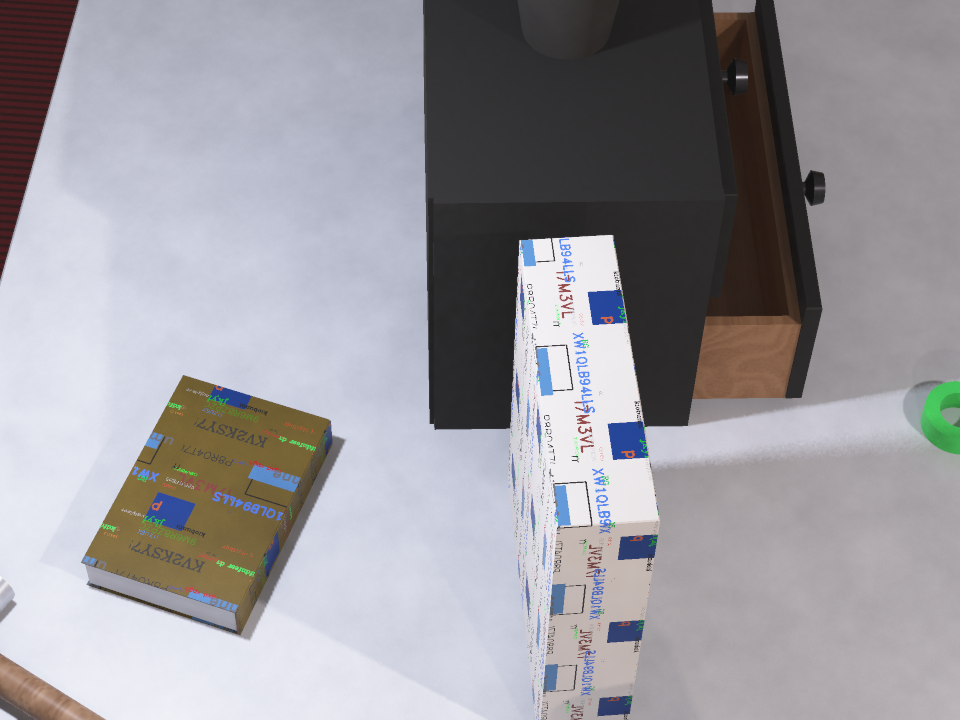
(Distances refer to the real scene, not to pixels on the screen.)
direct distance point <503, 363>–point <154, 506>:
0.27 m
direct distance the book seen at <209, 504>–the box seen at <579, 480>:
0.37 m
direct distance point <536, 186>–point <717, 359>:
0.24 m
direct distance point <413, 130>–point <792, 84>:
0.33 m
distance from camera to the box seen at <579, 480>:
1.22 m
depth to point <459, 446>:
1.57 m
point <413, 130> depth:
1.76 m
